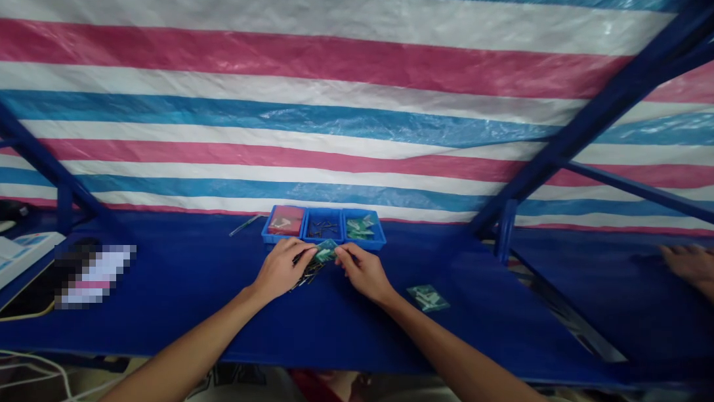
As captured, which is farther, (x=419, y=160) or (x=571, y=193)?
(x=571, y=193)

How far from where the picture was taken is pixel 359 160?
0.528 meters

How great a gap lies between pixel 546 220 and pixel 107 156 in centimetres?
124.0

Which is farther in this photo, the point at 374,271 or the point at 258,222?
the point at 258,222

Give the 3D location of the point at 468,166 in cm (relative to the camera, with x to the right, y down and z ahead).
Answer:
(25.6, -11.0, 56.7)

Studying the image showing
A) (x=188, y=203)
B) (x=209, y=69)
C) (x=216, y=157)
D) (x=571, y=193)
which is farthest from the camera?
(x=571, y=193)

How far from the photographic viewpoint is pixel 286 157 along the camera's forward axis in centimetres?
50.0

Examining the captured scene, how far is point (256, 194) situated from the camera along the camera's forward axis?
544mm

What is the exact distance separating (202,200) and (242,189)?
0.447ft

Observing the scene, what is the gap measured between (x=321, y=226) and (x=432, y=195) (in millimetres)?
320

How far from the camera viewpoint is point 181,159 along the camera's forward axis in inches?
17.04

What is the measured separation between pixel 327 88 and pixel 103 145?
1.834ft

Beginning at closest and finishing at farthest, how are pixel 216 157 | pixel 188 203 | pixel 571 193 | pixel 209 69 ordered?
pixel 209 69 → pixel 216 157 → pixel 188 203 → pixel 571 193

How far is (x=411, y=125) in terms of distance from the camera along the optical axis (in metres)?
0.461

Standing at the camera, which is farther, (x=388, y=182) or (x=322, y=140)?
(x=388, y=182)

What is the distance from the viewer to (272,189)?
551mm

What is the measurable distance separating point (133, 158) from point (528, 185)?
957 millimetres

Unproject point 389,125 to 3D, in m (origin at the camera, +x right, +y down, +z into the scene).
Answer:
(0.066, -0.211, 0.456)

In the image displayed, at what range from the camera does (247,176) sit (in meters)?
0.507

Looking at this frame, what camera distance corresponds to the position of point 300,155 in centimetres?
50.0

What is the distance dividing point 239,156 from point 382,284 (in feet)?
1.626

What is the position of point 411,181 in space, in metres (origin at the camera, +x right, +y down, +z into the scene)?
(0.135, -0.068, 0.590)

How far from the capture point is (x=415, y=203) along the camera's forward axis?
636mm
